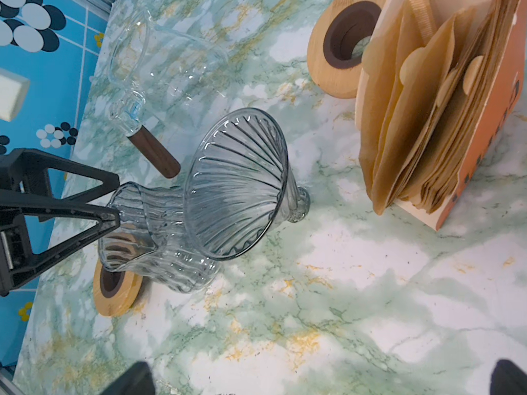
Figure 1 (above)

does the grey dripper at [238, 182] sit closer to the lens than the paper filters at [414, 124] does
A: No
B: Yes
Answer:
A: No
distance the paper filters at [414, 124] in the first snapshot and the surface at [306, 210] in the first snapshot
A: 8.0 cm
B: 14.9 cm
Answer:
B: 14.9 cm
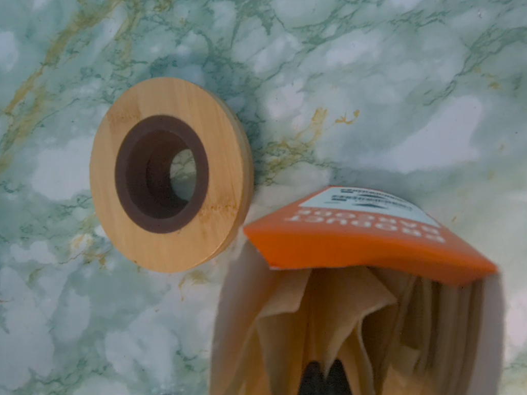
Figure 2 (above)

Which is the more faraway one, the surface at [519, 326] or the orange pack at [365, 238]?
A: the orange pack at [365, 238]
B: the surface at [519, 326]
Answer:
B: the surface at [519, 326]
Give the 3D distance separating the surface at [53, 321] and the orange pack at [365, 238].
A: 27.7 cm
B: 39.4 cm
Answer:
A: 27.7 cm
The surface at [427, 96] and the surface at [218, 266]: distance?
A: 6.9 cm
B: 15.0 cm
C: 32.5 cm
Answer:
B: 15.0 cm
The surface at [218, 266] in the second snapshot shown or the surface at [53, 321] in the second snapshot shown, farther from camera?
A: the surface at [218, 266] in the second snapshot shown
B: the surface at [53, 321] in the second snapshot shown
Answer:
B: the surface at [53, 321] in the second snapshot shown
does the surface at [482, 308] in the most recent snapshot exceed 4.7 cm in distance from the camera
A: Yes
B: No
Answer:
A: Yes
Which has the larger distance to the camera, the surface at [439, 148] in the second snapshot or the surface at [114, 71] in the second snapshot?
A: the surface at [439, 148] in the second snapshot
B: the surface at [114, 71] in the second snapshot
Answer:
B: the surface at [114, 71] in the second snapshot
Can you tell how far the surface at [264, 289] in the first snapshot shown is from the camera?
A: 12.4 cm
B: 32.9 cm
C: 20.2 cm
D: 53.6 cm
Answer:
B: 32.9 cm
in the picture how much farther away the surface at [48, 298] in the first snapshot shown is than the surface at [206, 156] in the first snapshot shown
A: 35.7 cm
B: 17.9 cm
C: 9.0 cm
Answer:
A: 35.7 cm
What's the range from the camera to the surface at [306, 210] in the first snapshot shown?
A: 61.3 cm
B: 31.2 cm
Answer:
B: 31.2 cm
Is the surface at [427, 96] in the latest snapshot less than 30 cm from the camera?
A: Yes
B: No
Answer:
A: Yes
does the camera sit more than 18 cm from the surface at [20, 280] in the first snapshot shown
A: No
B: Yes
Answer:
B: Yes
